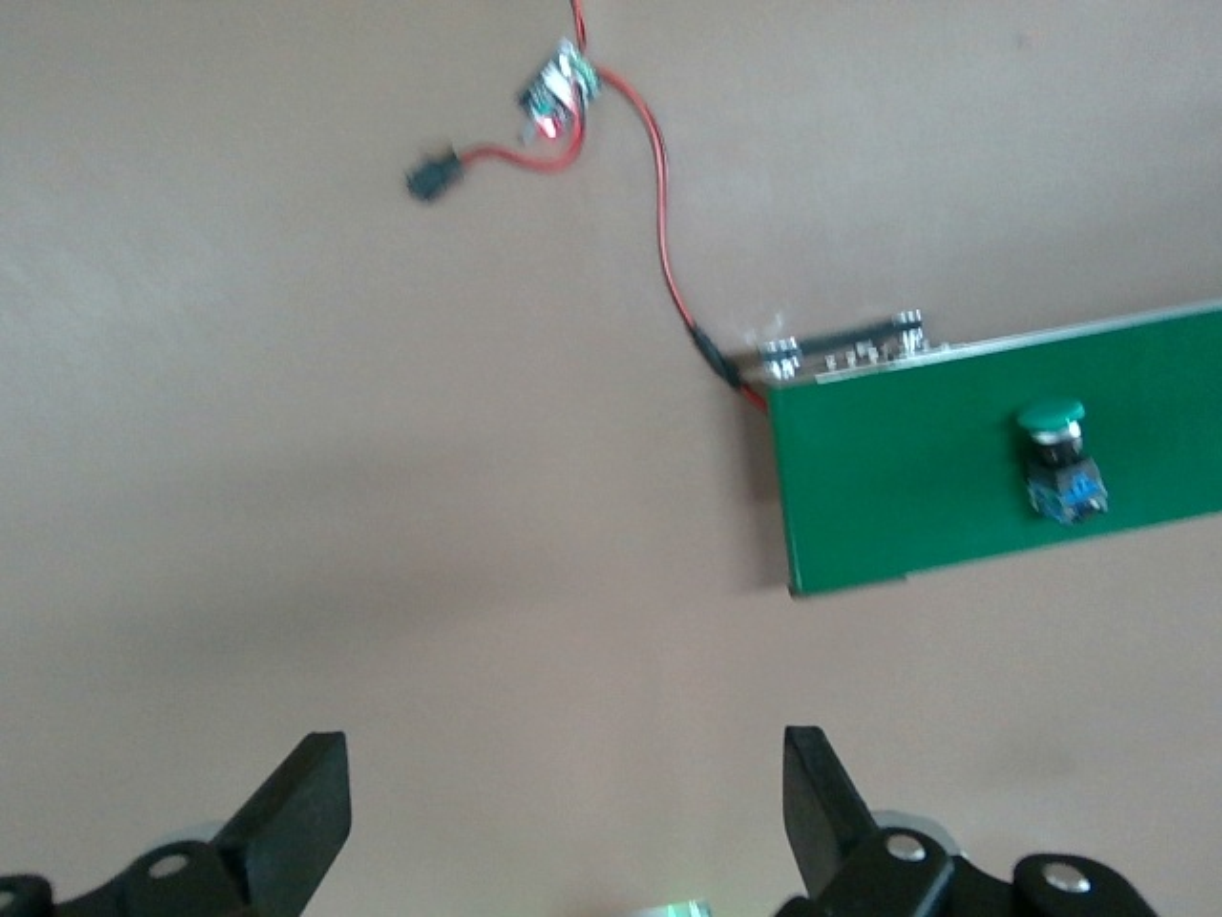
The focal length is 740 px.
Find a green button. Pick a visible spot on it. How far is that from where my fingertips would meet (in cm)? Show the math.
Where the fingertips would meet: at (570, 746), depth ≈ 16.4 cm
Green button: at (1051, 415), depth ≈ 49.1 cm
Ahead = object depth − fingertip depth = 49.1 − 16.4 = 32.7 cm
Right of the fingertips ≈ 30.0 cm
Down from the fingertips ≈ -9.6 cm
Total distance = √(ahead² + right² + down²) = √(32.7² + 30.0² + (-9.6)²) = 45.4 cm
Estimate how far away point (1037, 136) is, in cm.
52.3
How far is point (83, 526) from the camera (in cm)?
54.2
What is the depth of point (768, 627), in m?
0.598
